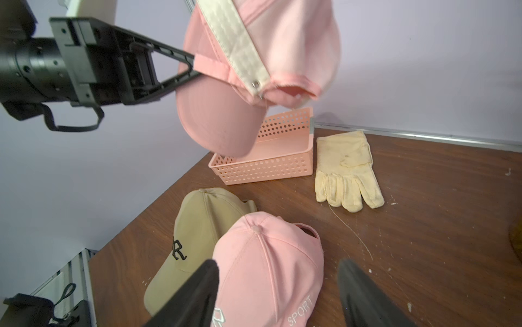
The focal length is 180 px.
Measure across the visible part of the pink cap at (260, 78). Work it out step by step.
Real span ≈ 15.6 cm
Edges: (196, 78), (333, 78)
Span in the image = 333 - 196 = 137 px
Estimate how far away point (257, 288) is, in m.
0.232
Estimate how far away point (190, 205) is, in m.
0.373
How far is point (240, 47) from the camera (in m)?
0.181
